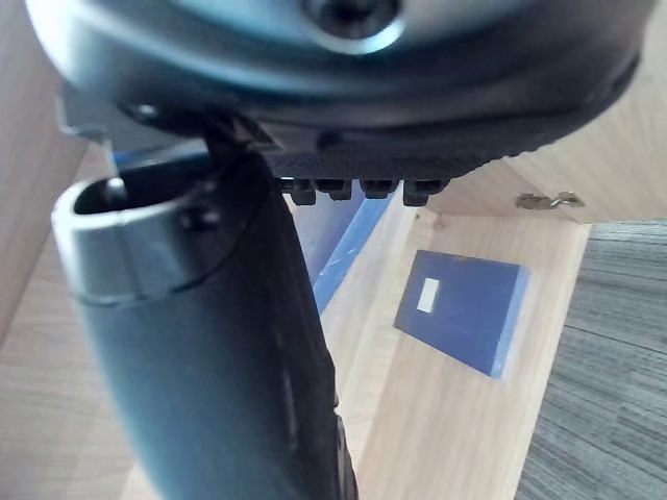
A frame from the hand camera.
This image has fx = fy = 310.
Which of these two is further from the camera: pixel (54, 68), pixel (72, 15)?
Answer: pixel (54, 68)
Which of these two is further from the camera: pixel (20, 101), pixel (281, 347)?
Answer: pixel (20, 101)
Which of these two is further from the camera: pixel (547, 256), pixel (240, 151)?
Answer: pixel (547, 256)
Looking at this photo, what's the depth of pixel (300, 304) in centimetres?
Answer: 6.6 cm
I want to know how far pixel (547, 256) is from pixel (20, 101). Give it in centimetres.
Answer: 79.0 cm
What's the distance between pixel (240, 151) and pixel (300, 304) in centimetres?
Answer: 3.2 cm
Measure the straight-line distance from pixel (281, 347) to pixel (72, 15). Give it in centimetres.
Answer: 6.2 cm
